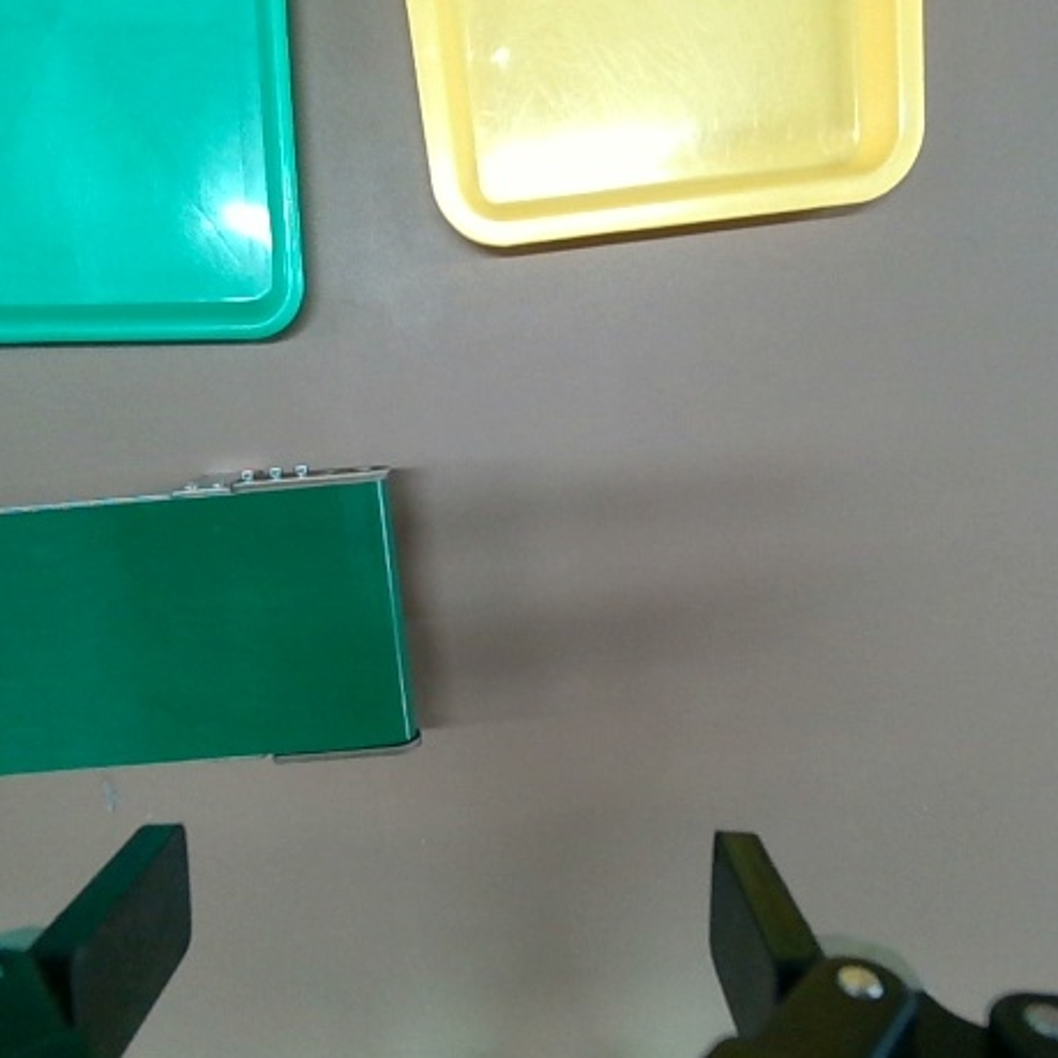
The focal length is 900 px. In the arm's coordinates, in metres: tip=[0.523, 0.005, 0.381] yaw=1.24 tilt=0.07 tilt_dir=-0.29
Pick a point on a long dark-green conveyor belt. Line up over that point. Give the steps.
Long dark-green conveyor belt: at (77, 644)
Spot straight below the gripper: (491, 511)
Gap right in the picture ~ -0.225 m
Gap up in the picture ~ -0.059 m
Picture right, in the arm's axes = (cos(yaw), sin(yaw)) = (cos(1.24), sin(1.24)) = (0.325, 0.946)
Picture up, in the arm's axes = (-sin(yaw), cos(yaw)) = (-0.946, 0.325)
Move = gap right * picture right + gap up * picture up = -0.225 * (0.325, 0.946) + (-0.059) * (-0.946, 0.325) = (-0.017, -0.232) m
Goal = tip + move = (0.523, 0.005) + (-0.017, -0.232) = (0.506, -0.227) m
Length of the move = sqrt((-0.017)**2 + (-0.232)**2) = 0.233 m
Already lined up (within 0.02 m)? 0.233 >= 0.02, so no
